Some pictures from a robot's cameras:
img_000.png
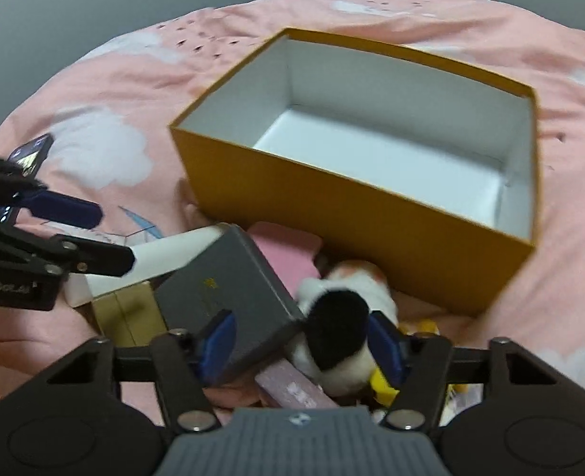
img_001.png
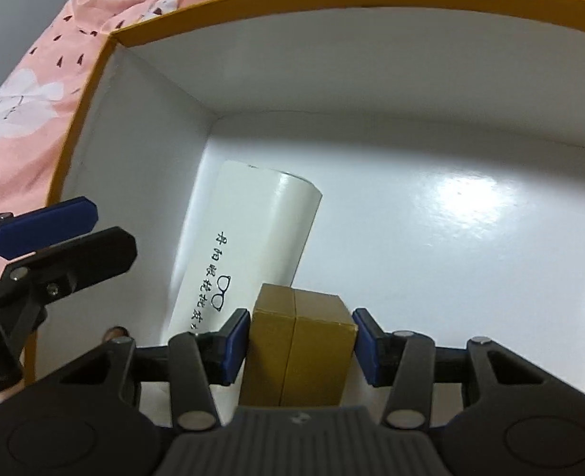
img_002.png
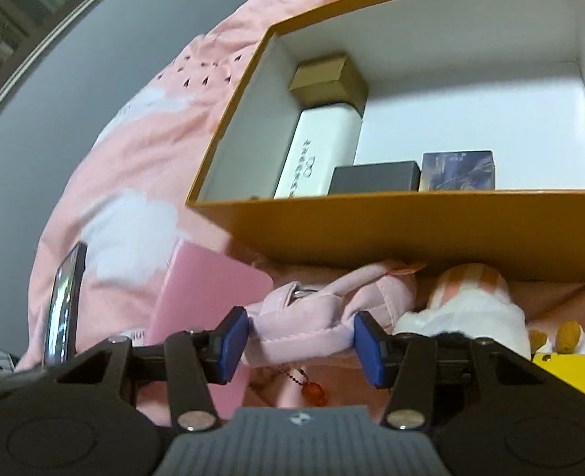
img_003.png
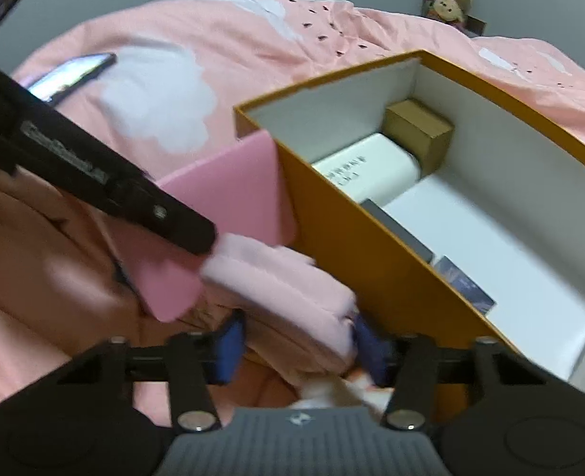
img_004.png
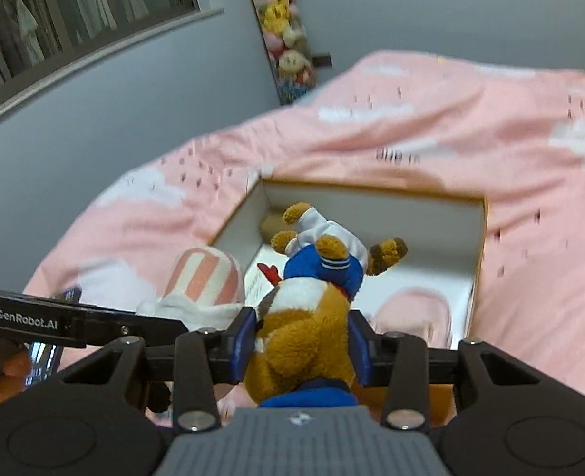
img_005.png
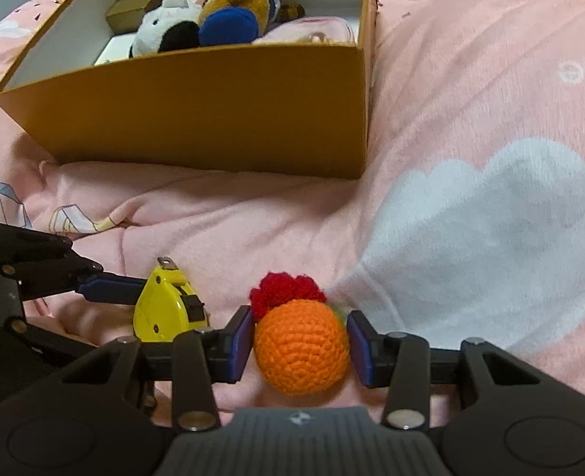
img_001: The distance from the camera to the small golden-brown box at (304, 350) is 12.4 cm.
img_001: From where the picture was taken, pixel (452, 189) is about 18.7 cm away.
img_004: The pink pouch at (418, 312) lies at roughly 34.1 cm from the camera.
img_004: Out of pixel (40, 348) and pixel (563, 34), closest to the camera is pixel (40, 348).
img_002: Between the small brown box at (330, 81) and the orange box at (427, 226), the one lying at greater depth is the small brown box.
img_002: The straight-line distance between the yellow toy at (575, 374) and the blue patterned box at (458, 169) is 17.1 cm.
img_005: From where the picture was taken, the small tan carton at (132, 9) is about 29.9 cm away.
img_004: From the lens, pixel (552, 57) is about 128.3 cm away.
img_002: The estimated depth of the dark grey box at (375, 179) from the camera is 27.3 cm.
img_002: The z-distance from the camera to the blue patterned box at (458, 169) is 24.5 cm.
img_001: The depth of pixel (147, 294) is 23.6 cm.
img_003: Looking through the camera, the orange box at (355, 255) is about 18.4 cm away.
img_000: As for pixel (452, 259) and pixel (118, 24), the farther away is pixel (118, 24).
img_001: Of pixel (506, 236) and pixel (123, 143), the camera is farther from pixel (123, 143).
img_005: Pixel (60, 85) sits 18.9 cm from the camera.
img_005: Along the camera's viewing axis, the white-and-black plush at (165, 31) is 25.4 cm out.
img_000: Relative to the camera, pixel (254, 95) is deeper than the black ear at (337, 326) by 18.9 cm.
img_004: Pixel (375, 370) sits 9.0 cm from the camera.
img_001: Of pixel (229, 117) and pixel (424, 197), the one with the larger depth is pixel (229, 117).
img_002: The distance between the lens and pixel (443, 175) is 25.1 cm.
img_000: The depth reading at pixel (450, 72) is 32.4 cm.
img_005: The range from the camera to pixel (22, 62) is 22.5 cm.
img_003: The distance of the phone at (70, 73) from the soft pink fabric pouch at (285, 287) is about 28.6 cm.
